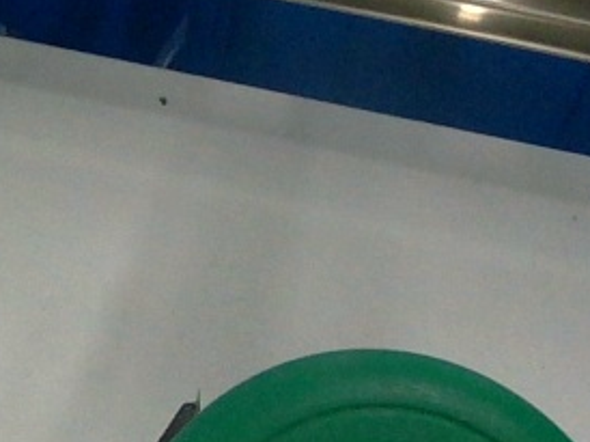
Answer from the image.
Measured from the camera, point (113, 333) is 0.334 metres away.
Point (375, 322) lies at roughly 0.354 metres from the camera.
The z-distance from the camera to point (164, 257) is 0.364 metres.
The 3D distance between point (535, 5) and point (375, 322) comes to 0.141 metres.
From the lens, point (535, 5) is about 0.347 metres away.
